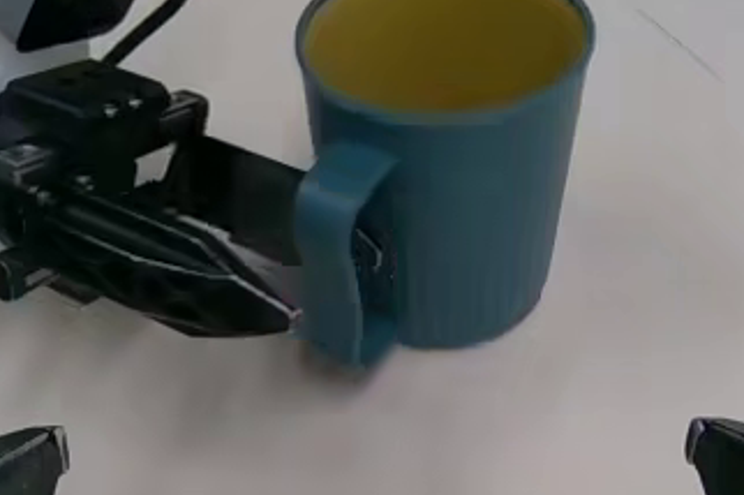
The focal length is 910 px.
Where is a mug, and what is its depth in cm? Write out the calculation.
Position in the image: (440, 58)
Edges: (318, 157), (570, 160)
Size in the image = sqrt((570 - 318)^2 + (160 - 157)^2) = 252 px
Physical size: about 6.8 cm
Depth = focal length * physical size / size in the image = 910 * 6.8 / 252 = 24.6 cm
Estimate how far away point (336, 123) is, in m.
0.23
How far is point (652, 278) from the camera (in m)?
0.30
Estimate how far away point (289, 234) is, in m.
0.25
